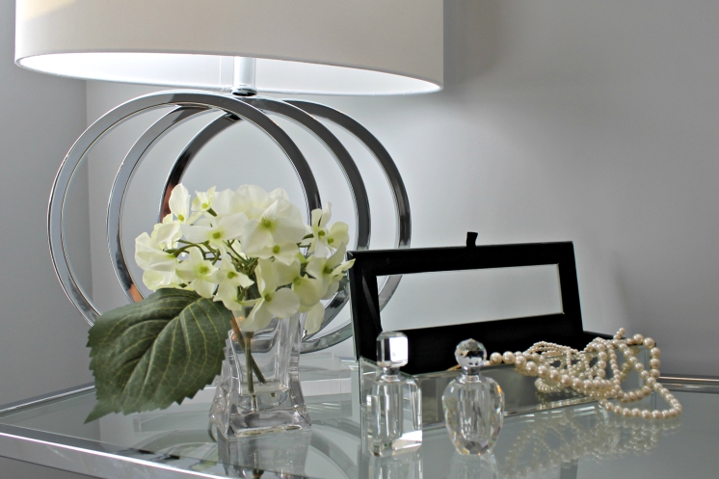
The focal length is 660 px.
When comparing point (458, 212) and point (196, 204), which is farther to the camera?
point (458, 212)

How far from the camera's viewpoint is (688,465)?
1.78 feet

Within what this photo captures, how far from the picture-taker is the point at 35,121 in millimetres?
1217

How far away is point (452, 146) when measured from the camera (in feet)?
3.32

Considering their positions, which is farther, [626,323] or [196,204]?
[626,323]

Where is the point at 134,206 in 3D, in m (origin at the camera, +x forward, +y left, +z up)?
(1.27, 0.44, 0.06)

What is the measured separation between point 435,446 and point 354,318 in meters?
0.16

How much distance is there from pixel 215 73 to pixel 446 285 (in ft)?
1.59

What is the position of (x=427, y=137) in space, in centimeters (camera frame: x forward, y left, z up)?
(103, -10, 16)

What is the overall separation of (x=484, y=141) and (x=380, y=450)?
559 mm

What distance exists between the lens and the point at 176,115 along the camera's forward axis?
85 centimetres

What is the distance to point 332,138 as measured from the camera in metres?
0.90

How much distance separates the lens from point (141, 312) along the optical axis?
1.86ft

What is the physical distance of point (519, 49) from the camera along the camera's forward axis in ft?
3.12

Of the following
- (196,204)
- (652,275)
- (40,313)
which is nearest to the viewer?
(196,204)

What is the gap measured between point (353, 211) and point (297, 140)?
16 cm

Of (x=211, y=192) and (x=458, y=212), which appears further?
(x=458, y=212)

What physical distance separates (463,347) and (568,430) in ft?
0.58

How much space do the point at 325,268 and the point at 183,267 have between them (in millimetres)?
129

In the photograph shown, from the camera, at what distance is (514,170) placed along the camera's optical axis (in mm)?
964

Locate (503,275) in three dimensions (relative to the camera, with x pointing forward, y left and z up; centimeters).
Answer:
(98, -21, -5)

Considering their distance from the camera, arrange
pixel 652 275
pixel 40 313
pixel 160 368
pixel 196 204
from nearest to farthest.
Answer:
pixel 160 368, pixel 196 204, pixel 652 275, pixel 40 313

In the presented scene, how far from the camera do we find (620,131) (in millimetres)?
887
